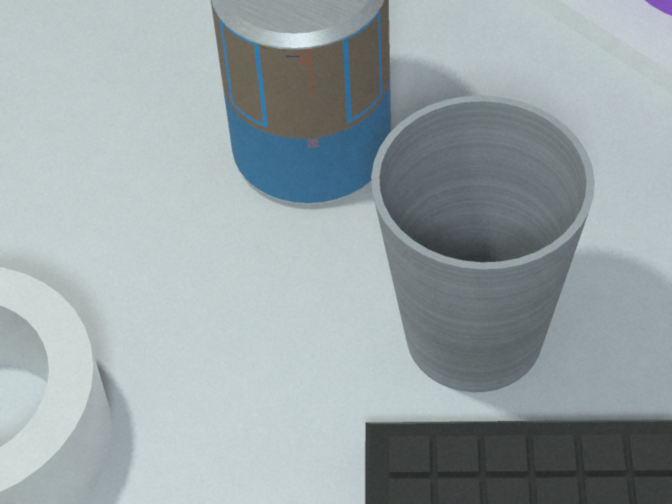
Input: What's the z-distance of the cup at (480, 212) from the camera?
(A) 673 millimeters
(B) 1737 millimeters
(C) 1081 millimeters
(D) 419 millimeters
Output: (A)
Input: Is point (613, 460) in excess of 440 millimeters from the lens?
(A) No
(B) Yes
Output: (B)
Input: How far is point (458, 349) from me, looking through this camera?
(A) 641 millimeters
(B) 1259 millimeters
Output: (A)
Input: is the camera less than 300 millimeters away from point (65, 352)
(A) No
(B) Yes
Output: (A)
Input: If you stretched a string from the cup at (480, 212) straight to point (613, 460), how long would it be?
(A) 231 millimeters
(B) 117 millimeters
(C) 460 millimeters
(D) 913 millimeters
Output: (B)
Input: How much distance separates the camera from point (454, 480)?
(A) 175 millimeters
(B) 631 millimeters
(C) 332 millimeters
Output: (B)
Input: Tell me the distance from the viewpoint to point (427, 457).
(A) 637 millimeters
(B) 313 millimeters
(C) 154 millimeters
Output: (A)
